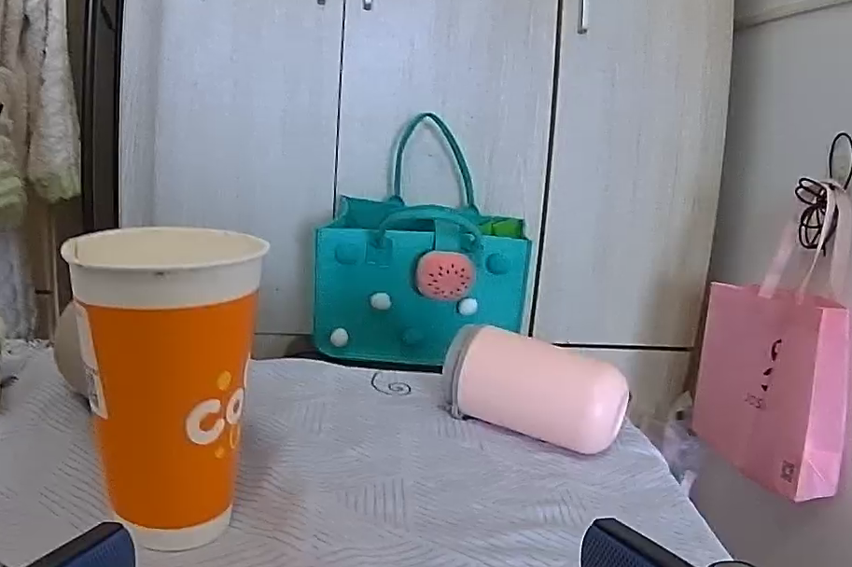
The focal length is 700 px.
Operator: If the pink paper bag at (777, 393) stays put, which way does the wardrobe at (441, 1) go to reach it, right or left?
Robot: right
Operator: In this gripper camera view, is the pink cup at (535, 388) narrow enough to fit between fingers that open to 0.1 metres? (Y/N)
Robot: Y
Operator: Does the pink paper bag at (777, 393) have to move farther from or closer to the camera to get to the pink cup at (535, 388)?
Robot: closer
Operator: To bring the pink cup at (535, 388) to the pink paper bag at (777, 393), is the motion to the right or to the left in the image?
Robot: right
Operator: To put the pink paper bag at (777, 393) where the teal felt bag at (423, 295) is, should it go right or left in the photo?
Robot: left
Operator: In terms of distance from the camera, is the teal felt bag at (423, 295) closer or farther than the pink cup at (535, 388)?
Robot: farther
Operator: What depth direction, closer to the camera or farther from it, takes the pink cup at (535, 388) to the wardrobe at (441, 1)?
Robot: farther
Operator: In the camera image, is the wardrobe at (441, 1) up or down from the teal felt bag at (423, 295)?
Robot: up
